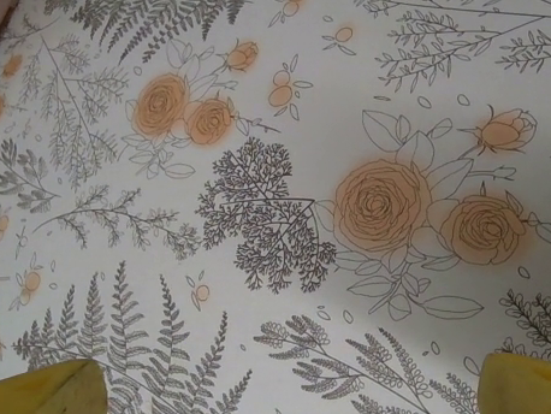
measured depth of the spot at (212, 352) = 0.209 m
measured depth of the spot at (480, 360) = 0.158 m
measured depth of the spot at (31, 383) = 0.081 m
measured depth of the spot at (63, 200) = 0.288 m
